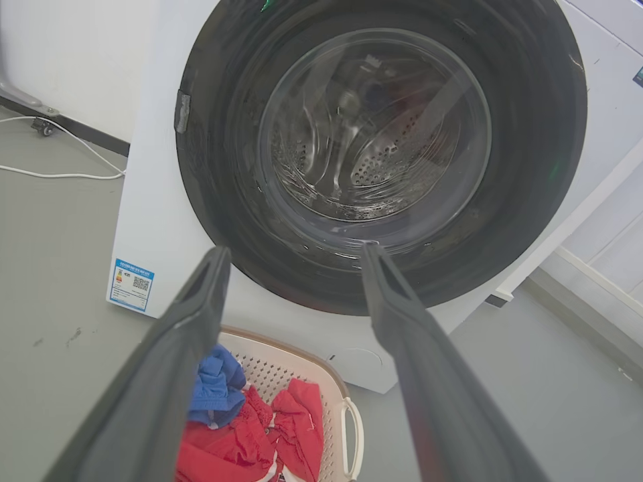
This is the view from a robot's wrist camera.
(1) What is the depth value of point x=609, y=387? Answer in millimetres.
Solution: Approximately 1229 millimetres
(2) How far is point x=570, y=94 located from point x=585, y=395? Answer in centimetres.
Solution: Approximately 121.2 centimetres
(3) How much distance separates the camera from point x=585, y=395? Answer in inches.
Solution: Approximately 44.2 inches
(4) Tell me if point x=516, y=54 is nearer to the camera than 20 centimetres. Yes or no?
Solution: No
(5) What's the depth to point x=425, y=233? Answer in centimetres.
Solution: Approximately 51.2 centimetres
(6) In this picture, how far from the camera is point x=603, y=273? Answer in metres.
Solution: Approximately 1.560 metres
